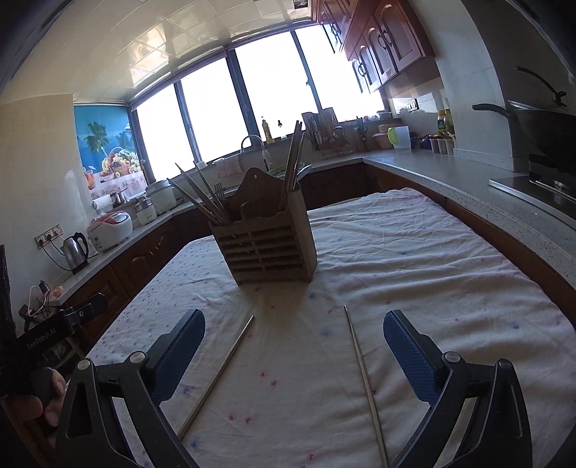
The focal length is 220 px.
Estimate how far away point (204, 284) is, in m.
0.422
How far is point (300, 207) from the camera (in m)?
0.327
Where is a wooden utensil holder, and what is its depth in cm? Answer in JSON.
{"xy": [274, 247], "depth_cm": 32.9}
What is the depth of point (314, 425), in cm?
13.9
